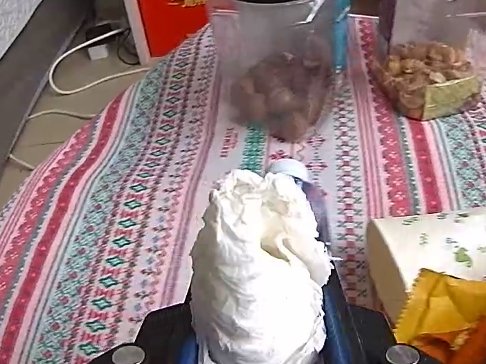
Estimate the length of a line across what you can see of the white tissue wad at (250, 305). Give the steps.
Physical span ~ 2.9 cm
Edges: (190, 306), (321, 304)
Span in the image = sqrt((321 - 190)**2 + (306 - 304)**2) = 131 px
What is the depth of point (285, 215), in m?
0.089
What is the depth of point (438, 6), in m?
0.305
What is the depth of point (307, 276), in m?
0.092
